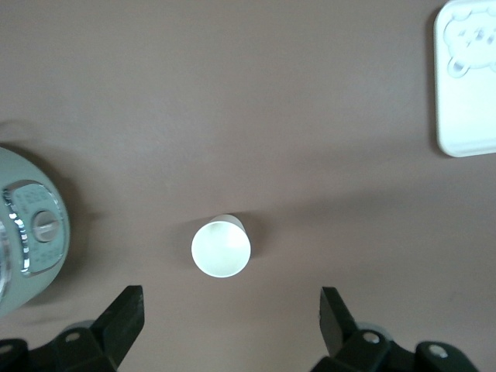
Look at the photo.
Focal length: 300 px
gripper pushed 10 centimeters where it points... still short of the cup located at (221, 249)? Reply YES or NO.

YES

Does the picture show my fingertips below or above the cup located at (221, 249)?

below

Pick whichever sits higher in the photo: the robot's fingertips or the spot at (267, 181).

the spot at (267, 181)

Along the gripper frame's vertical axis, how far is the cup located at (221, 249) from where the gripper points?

down 3.8 centimeters

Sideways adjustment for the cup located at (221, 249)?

left 2.9 centimeters

